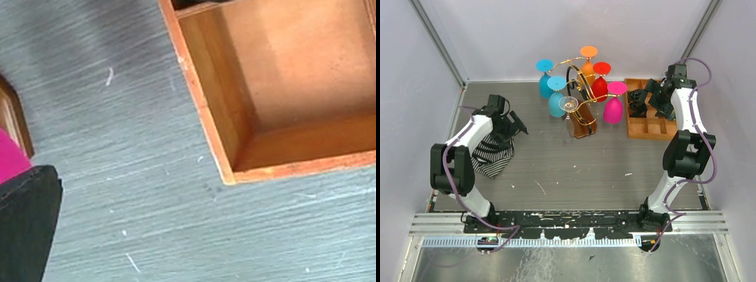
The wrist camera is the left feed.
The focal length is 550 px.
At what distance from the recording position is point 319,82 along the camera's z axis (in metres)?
0.284

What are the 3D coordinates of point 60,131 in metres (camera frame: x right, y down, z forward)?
(-0.081, -0.007, 0.362)

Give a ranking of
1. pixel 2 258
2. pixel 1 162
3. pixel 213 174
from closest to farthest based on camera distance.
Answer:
pixel 2 258 → pixel 1 162 → pixel 213 174

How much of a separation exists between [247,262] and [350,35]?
16.2 cm

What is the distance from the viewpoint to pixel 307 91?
0.947 feet

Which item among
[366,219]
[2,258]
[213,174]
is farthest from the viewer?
[213,174]

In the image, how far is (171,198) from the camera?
35.4cm

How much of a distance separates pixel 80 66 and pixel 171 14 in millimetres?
105

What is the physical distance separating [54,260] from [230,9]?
0.787ft

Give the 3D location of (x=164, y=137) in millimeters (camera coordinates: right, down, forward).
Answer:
(-14, -2, 336)

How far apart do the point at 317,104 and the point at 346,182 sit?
0.050 m

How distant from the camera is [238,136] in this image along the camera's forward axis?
0.288 meters

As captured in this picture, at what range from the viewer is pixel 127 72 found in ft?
1.068

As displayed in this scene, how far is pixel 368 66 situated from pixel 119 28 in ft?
0.456

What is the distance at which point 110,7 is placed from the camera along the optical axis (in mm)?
311

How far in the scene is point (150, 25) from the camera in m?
0.307

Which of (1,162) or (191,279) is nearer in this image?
(1,162)

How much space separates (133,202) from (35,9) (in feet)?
0.446

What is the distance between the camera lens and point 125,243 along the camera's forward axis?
0.386m

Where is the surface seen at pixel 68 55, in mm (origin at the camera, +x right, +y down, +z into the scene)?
(-72, -52, 335)

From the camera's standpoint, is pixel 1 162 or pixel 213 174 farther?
pixel 213 174

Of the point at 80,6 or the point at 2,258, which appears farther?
the point at 80,6

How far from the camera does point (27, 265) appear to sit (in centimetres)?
13.1
